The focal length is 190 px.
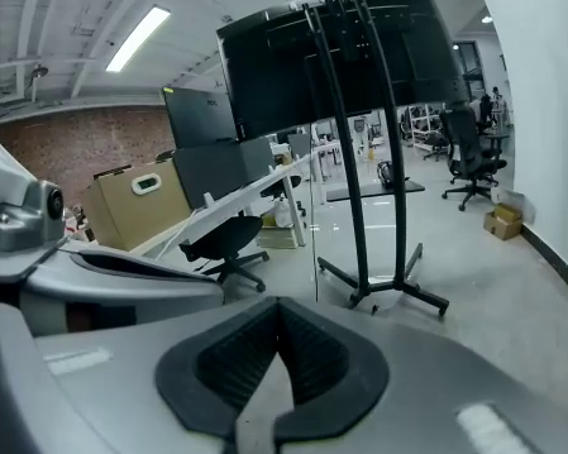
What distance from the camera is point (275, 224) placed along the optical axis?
1.724 meters

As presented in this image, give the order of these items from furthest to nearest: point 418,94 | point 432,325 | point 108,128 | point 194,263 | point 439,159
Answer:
point 439,159 > point 108,128 > point 194,263 > point 432,325 > point 418,94

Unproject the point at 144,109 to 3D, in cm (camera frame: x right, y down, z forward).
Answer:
(-278.2, -227.4, 283.9)

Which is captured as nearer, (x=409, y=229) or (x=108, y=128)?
(x=409, y=229)

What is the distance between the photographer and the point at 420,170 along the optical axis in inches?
115.04

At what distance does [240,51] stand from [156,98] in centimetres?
367.9

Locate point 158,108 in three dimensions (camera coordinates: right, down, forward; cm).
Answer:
(-264.8, -244.3, 309.9)

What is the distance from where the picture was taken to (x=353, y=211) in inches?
32.16

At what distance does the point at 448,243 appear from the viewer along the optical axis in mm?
1194

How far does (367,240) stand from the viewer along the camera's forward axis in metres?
1.564

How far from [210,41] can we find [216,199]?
117.74 inches

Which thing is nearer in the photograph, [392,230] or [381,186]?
[381,186]

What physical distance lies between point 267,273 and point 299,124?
1.102m

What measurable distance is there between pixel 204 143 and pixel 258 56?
519 millimetres

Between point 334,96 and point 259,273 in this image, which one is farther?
point 259,273

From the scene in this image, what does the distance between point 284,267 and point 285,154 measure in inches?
35.46

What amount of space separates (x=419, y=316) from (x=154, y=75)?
450.1 cm

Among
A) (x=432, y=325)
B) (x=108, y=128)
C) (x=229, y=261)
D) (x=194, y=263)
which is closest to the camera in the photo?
(x=432, y=325)

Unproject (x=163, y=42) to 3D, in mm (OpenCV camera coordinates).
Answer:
(-1645, -2463, 1614)

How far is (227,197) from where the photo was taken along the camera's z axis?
84.4 cm

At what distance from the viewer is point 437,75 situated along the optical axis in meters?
0.559

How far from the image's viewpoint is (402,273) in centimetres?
89.5

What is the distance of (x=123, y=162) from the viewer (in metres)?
2.594
